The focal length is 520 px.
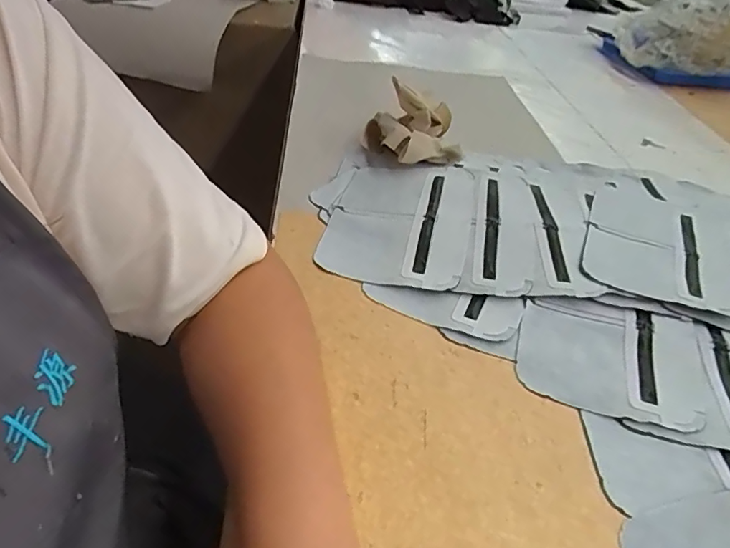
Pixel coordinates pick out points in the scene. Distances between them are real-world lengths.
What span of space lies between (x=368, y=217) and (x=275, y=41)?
848 millimetres

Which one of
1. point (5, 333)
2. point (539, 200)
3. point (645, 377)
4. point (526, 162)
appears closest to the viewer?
point (5, 333)

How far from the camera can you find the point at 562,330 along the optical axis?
0.410 metres

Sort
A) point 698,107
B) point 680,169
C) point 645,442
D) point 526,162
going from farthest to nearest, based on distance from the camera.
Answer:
point 698,107
point 680,169
point 526,162
point 645,442

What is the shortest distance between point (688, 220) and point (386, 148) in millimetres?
331

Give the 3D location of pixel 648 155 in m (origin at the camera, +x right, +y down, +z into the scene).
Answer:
(0.406, -0.170, 0.738)

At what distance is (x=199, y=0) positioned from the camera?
50.73 inches

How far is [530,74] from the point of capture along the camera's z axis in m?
0.935

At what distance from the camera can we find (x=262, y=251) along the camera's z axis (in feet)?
1.024

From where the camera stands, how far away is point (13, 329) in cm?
17.5

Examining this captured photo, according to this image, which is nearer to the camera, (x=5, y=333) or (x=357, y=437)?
(x=5, y=333)

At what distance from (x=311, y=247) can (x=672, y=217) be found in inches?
14.80

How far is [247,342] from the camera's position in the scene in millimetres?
286

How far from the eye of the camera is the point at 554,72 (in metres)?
0.872

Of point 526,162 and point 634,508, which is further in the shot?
point 526,162

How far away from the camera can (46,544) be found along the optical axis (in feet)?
0.577

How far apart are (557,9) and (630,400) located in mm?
1177

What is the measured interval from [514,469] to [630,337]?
161 millimetres

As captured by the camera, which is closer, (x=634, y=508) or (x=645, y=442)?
(x=634, y=508)

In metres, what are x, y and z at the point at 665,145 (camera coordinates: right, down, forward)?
(0.416, -0.179, 0.715)

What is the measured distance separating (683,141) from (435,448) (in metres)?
0.650

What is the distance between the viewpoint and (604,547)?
287mm

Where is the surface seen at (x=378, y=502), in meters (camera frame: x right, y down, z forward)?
(0.008, 0.130, 0.292)
